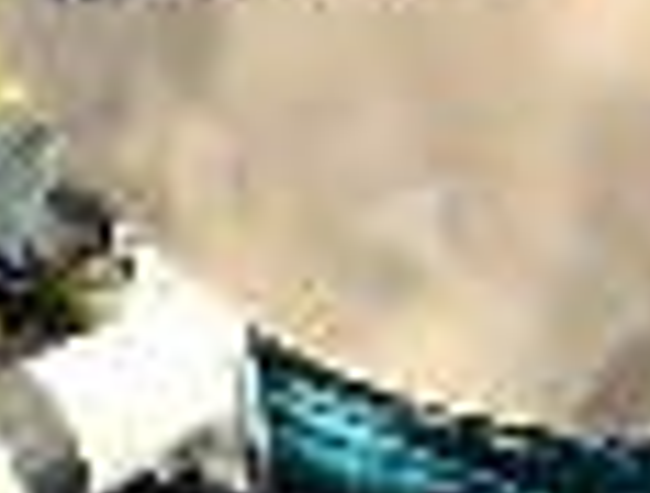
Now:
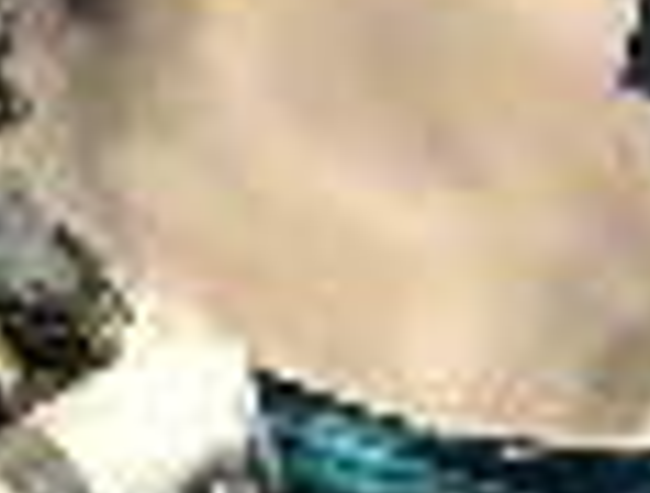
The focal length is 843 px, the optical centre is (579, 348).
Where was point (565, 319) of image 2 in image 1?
[579, 321]
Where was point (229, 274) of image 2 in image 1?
[238, 250]
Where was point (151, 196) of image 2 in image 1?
[170, 169]
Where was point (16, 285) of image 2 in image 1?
[6, 243]
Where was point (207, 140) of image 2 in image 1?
[237, 121]
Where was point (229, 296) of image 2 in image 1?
[237, 267]
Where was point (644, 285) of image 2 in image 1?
out of view
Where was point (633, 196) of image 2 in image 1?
out of view
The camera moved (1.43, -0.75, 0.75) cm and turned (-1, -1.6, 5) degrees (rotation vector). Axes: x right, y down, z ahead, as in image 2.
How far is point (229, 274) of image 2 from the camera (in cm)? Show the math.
Same point in image 1: (238, 250)
Lens distortion: too large to triangulate
Depth ≈ 39.2 cm
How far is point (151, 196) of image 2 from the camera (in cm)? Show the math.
Same point in image 1: (170, 169)
Lens distortion: too large to triangulate
Depth ≈ 39.6 cm
